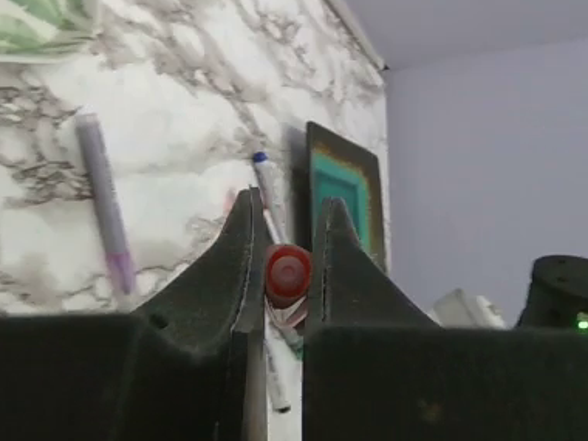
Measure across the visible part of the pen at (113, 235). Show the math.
True span ≈ 11.0 cm
Edges: (84, 116), (129, 302)
Span in the image = √((129 − 84)² + (302 − 116)²) = 191 px
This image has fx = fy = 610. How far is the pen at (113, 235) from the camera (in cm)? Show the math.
Depth = focal length × true span / span in the image = 610 × 11.0 / 191 = 35.1 cm
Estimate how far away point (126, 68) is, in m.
0.38
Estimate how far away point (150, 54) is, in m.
0.40
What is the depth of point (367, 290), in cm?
8.8
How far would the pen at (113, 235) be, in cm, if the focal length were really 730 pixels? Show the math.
Depth = focal length × true span / span in the image = 730 × 11.0 / 191 = 42.0 cm
